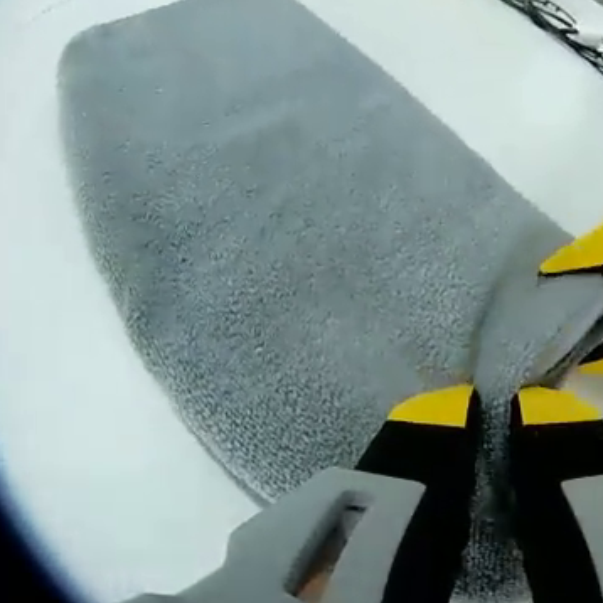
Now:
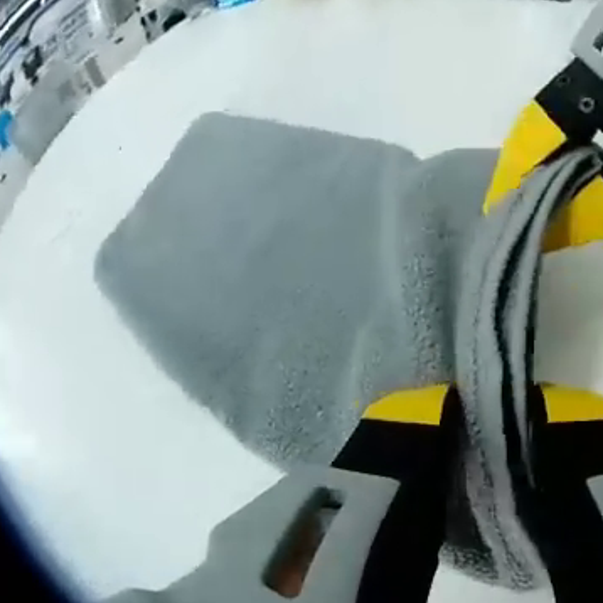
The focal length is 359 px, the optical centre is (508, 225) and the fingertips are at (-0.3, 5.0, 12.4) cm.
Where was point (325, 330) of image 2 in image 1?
[303, 267]
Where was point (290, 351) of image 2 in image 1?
[250, 268]
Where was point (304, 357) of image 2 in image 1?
[264, 283]
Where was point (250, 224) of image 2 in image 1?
[256, 107]
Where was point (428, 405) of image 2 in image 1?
[454, 407]
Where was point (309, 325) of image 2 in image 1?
[285, 252]
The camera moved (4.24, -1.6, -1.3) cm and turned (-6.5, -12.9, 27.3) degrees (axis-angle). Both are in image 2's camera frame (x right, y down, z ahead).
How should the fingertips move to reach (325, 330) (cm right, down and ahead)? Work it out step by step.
Match in image 1: (303, 267)
Lens distortion: large, but it has little effect on this depth
Without the rotation = (303, 267) rotated by (6.5, 12.9, -27.3) degrees = (427, 288)
Disparity in x = 427 - 325 = 102 px
Pixels from centre = 427 - 508 = -81 px
Depth = (focal length * move right - pixels from centre * move ahead) / disparity = (359 * 4.24 - (-81) * (-1.3)) / 102 = (1522.16 - 105.3) / 102 = 1416.86 / 102 = 13.9 cm
Right of the camera ~ -8.1 cm
Down from the camera ~ 4.7 cm
Offset = (right, down, depth) - fingertips = (-8.1, 4.7, 13.9) - (-0.3, 5.0, 12.4) = (-7.8, -0.3, 1.5) cm
Would closing now pinch that exact spot? no
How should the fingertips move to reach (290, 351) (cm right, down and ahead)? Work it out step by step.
Match in image 1: (250, 268)
Lens distortion: too large to triangulate
Depth ~ 13.0 cm
Right of the camera ~ -9.6 cm
Down from the camera ~ 5.5 cm
Offset = (right, down, depth) - fingertips = (-9.6, 5.5, 13.0) - (-0.3, 5.0, 12.4) = (-9.3, 0.5, 0.6) cm
Would closing now pinch that exact spot? no
